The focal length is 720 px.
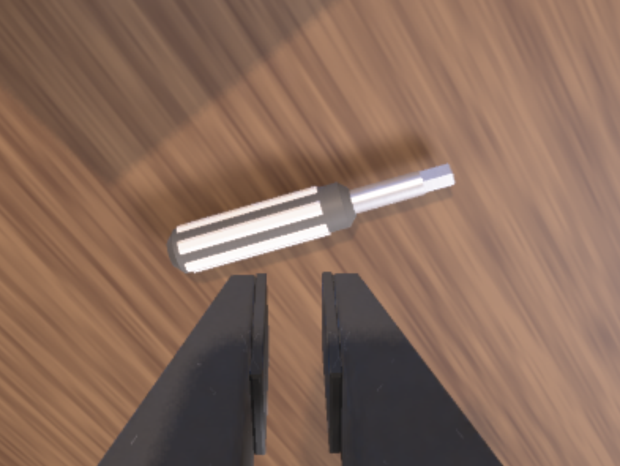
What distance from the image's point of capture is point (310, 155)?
9.27 inches

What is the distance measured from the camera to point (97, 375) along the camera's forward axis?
10.95 inches

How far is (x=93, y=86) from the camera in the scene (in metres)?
0.219

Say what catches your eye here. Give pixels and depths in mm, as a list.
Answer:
- screwdriver (291, 218): 229 mm

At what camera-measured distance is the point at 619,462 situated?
31.9 centimetres

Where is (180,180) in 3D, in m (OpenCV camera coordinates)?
(-0.043, -0.017, 0.238)

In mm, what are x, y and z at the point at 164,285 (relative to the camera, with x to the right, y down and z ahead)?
(-52, 19, 258)

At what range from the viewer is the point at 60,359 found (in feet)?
0.896

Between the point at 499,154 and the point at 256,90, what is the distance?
0.083 m

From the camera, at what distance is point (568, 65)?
225mm

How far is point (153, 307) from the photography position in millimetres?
263

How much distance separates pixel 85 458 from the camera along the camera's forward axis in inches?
11.84
